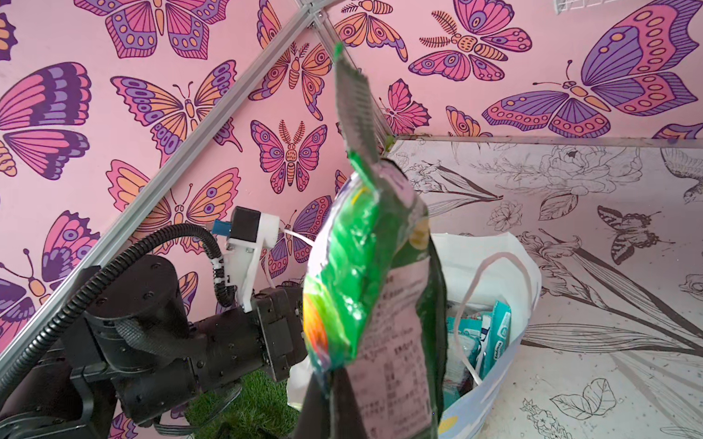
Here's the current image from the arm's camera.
### Which one is less deep in the scene, pixel <458, 79> or pixel <136, 256>?
Pixel <136, 256>.

### please estimate depth for pixel <474, 211>
Measure in metres.
0.642 m.

### Need depth of pixel <503, 346> from the camera. Measure in metres.
0.387 m.

### Of pixel <288, 218> and pixel <128, 188>, which is a longer way from the camera?
Pixel <288, 218>.

### How much is the distance from pixel <136, 256> to pixel <474, 211>, in metres?
0.583 m.

### Find the depth of pixel <40, 284>. Measure in metres.
0.484 m.

### What's the spatial distance between pixel <503, 346> and pixel <40, 284>, in metres?
0.697 m.

